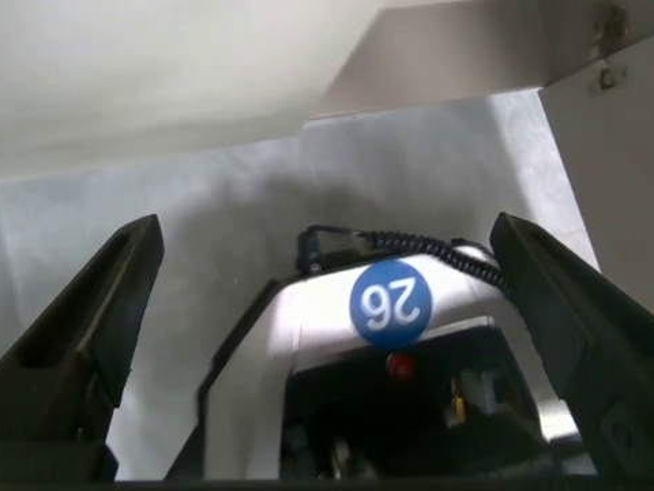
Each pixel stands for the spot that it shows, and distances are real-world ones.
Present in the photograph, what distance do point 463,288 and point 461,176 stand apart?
307 millimetres

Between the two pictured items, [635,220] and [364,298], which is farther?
[635,220]

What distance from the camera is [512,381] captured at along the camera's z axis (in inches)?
21.37

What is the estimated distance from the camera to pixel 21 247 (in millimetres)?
603

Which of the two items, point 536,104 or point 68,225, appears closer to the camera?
point 68,225

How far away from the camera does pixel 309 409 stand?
49.0cm

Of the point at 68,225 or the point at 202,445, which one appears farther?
the point at 68,225

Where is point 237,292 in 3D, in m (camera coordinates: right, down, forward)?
(-0.138, 0.073, 0.684)

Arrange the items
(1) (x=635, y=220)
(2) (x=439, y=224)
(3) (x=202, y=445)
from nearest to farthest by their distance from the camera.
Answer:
(3) (x=202, y=445)
(1) (x=635, y=220)
(2) (x=439, y=224)

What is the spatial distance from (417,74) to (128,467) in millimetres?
711

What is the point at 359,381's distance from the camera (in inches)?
19.50

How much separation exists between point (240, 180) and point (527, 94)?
0.52m

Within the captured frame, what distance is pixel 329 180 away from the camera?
2.328 ft

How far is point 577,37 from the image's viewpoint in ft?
2.01

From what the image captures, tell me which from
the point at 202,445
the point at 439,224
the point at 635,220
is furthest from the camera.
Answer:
the point at 439,224

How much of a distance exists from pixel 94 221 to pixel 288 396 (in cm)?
38.3

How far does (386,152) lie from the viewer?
28.81 inches

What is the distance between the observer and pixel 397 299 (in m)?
0.50

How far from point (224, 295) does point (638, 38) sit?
61.8 cm

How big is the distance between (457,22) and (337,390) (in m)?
0.50

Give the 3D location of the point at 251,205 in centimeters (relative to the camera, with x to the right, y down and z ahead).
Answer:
(-11.6, -6.1, 68.0)

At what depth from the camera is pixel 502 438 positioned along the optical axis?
1.360 ft

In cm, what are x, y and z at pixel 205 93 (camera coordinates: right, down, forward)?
(-8.3, -10.3, 29.8)
